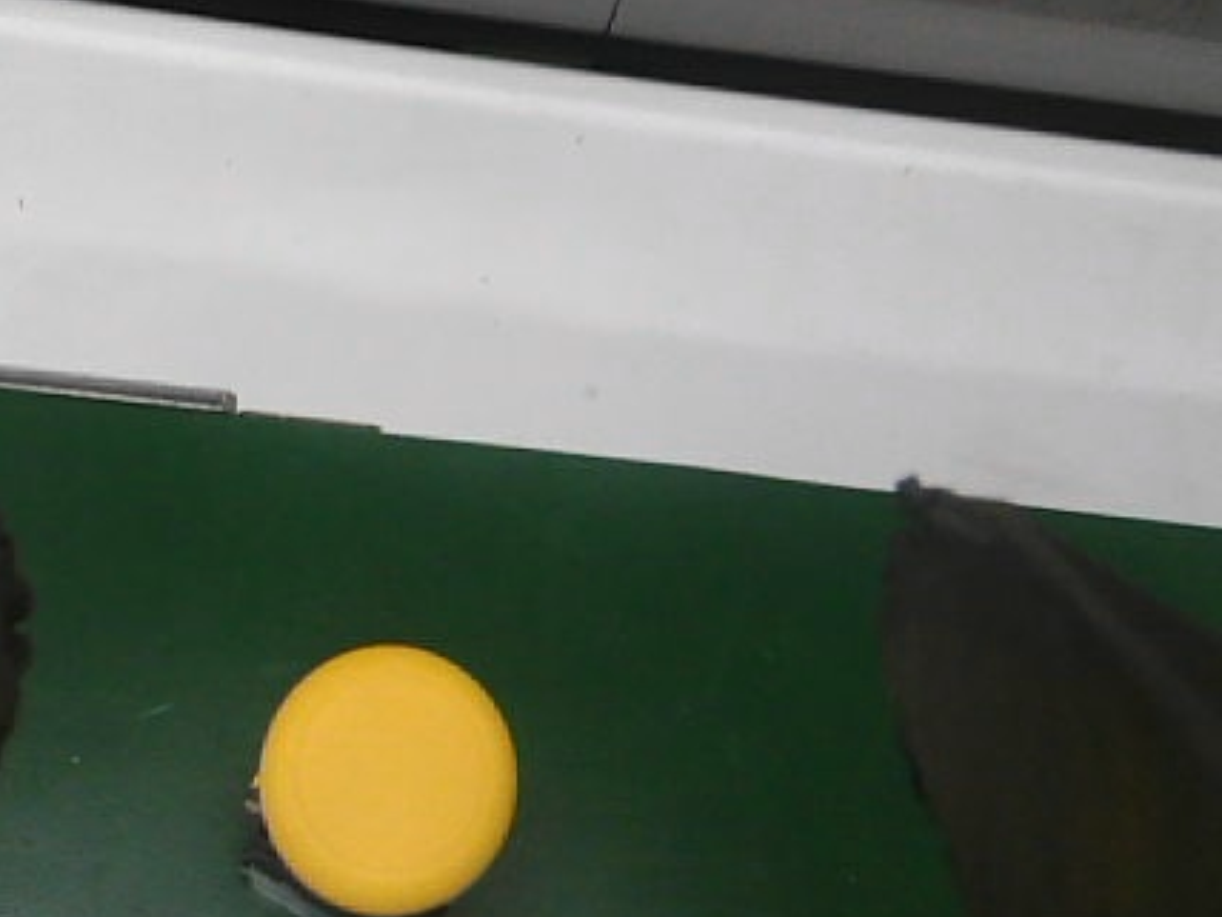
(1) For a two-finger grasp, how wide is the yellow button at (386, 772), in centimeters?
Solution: 3.8 cm
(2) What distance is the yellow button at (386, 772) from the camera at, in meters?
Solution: 0.205 m
